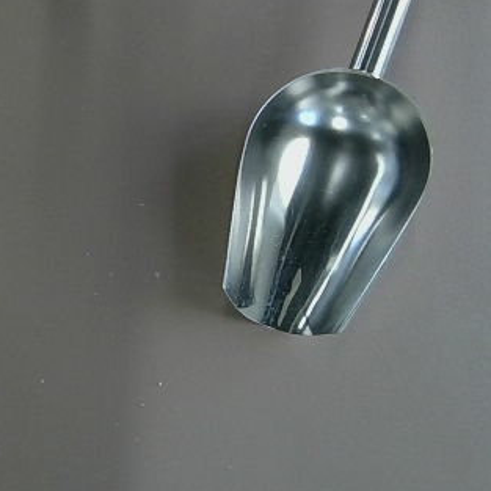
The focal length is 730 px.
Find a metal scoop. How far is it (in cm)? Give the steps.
Position in the image: (334, 168)
Edges: (291, 83), (429, 152)
Span in pixels = √((429 - 291)² + (152 - 83)²) = 154 px
Real span ≈ 8.1 cm
Depth = focal length × real span / span in pixels = 730 × 8.1 / 154 = 38.4 cm
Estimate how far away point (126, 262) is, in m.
0.436
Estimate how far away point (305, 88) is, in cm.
39.3
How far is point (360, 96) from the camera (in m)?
0.391
